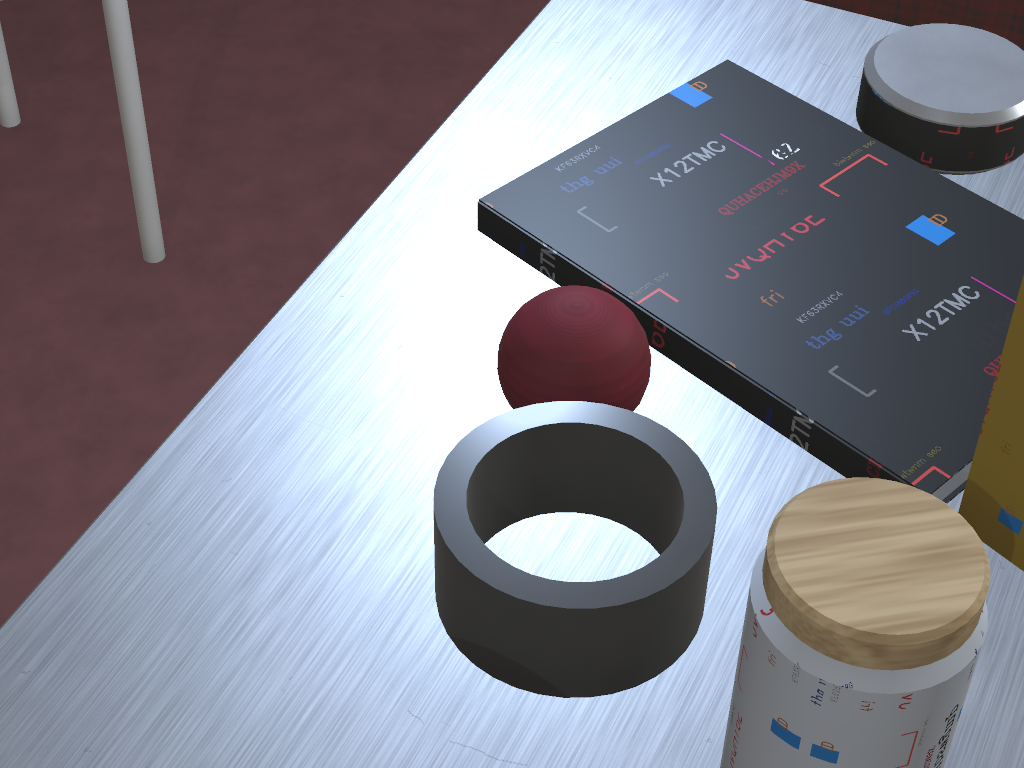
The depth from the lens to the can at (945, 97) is 0.828 metres.
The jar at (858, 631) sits 0.486 metres from the camera.
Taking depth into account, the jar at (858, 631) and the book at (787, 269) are 0.301 metres apart.
